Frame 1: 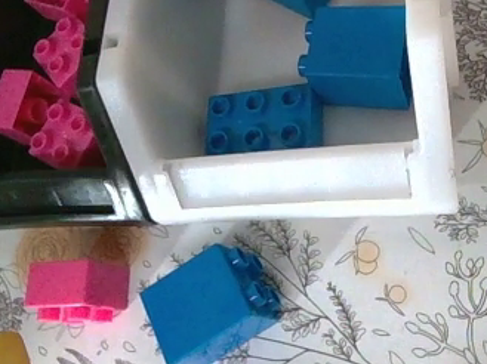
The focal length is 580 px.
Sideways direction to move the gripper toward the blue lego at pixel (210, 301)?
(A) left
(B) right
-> A
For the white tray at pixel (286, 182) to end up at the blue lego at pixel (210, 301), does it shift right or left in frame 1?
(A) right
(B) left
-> B
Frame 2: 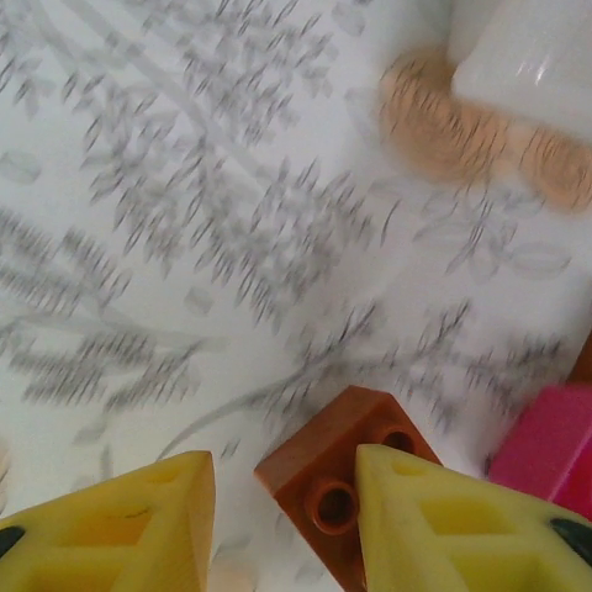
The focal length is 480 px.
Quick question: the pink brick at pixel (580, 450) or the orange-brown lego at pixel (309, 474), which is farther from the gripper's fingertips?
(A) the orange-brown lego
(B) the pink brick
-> B
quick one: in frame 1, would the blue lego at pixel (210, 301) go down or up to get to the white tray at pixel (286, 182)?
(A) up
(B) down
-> A
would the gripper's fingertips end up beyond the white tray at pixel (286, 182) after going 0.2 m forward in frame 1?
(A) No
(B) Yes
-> B
